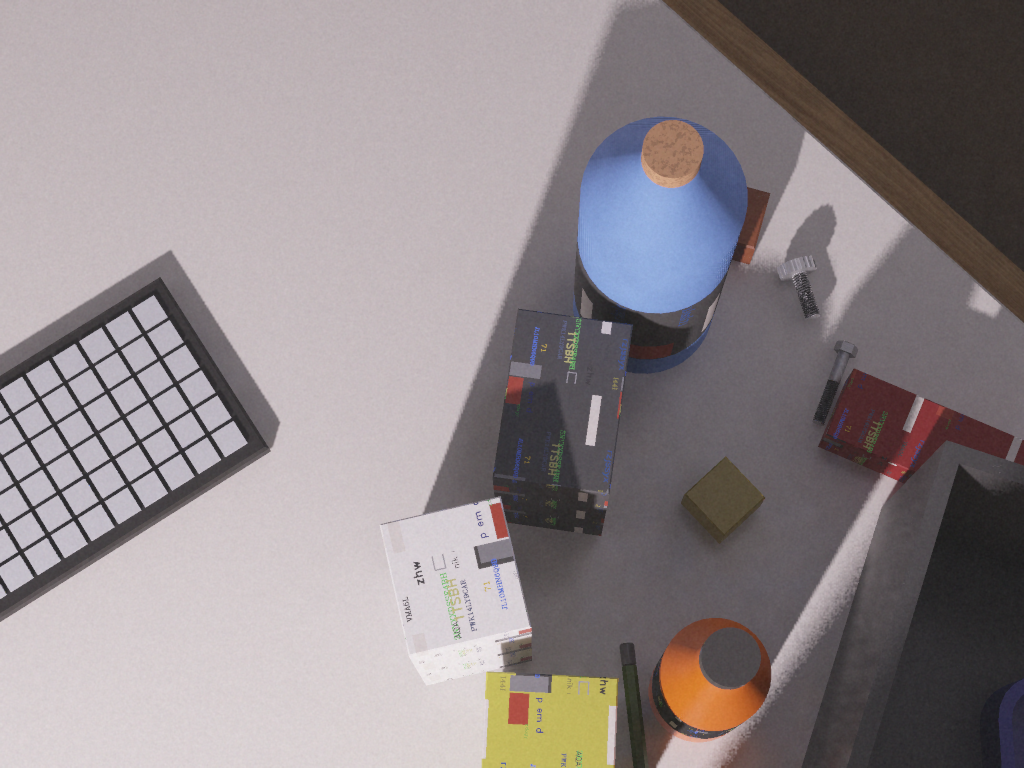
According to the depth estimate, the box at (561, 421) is 4 ft from the camera.
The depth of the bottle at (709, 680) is 4 ft.
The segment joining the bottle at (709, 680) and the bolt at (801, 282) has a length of 1 ft.
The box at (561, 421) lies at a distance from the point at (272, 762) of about 1 ft.
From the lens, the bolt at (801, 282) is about 5 ft away.
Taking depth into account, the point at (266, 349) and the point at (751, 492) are 1 ft apart.
